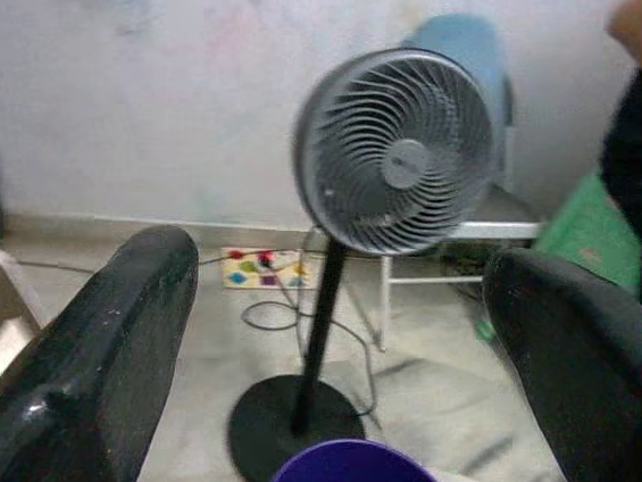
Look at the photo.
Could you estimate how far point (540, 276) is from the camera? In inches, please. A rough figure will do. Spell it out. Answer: three inches
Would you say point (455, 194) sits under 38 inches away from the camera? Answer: yes
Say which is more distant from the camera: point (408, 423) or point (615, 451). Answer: point (408, 423)
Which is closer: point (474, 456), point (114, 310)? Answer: point (114, 310)
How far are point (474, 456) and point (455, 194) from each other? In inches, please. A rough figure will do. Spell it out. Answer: twenty-seven inches
